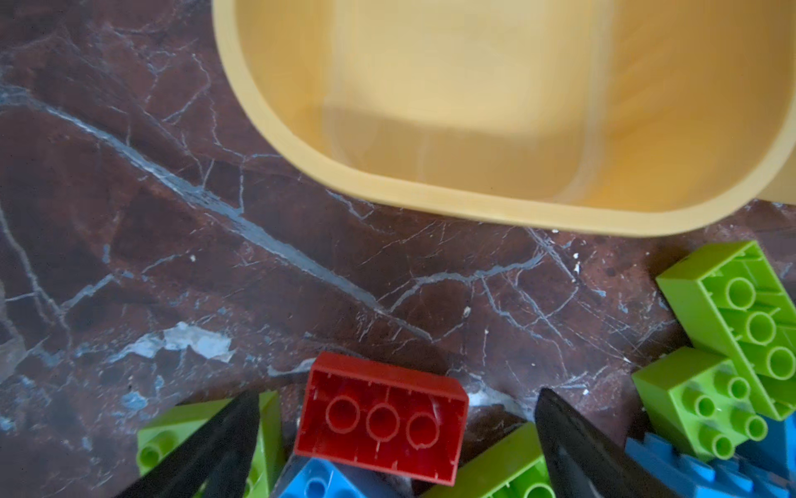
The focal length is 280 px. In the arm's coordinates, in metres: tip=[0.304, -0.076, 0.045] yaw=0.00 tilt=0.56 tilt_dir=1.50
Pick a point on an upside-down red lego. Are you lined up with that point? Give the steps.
Upside-down red lego: pixel (382, 416)
Spot straight below the gripper: (391, 384)
Gap right in the image: about -0.004 m
Gap up in the image: about -0.012 m
Image right, in the arm's axes = (cos(yaw), sin(yaw)) = (cos(0.00), sin(0.00)) = (1.000, 0.000)
Image up, in the arm's axes = (-sin(yaw), cos(yaw)) = (0.000, 1.000)
Move = gap right * image right + gap up * image up = -0.004 * (1.000, 0.000) + (-0.012) * (0.000, 1.000) = (-0.004, -0.012) m
Goal = tip + move = (0.304, -0.076) + (-0.004, -0.012) = (0.300, -0.088) m
Distance to move = sqrt((-0.004)^2 + (-0.012)^2) = 0.013 m
Lined up (within 0.02 m)? 0.013 < 0.02, so yes
